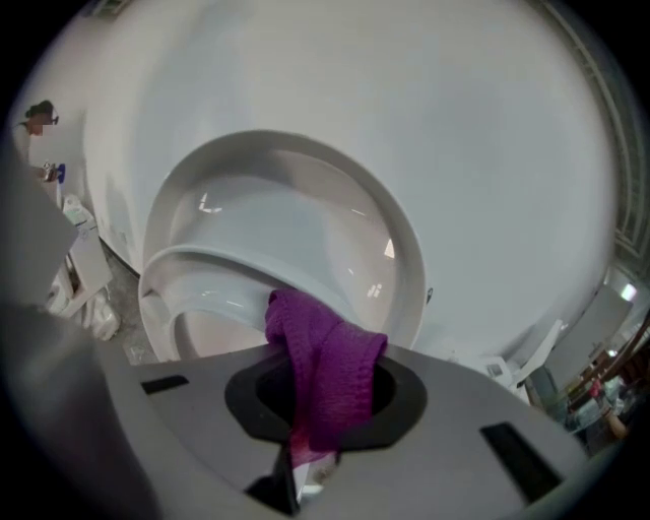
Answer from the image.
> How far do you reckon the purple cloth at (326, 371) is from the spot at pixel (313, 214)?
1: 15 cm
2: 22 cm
1
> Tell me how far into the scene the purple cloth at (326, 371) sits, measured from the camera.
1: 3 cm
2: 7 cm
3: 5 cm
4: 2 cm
2
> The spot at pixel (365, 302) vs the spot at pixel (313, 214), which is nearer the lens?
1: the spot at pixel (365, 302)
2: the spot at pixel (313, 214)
2
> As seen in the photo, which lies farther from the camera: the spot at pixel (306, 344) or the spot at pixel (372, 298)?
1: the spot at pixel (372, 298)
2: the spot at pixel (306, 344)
1
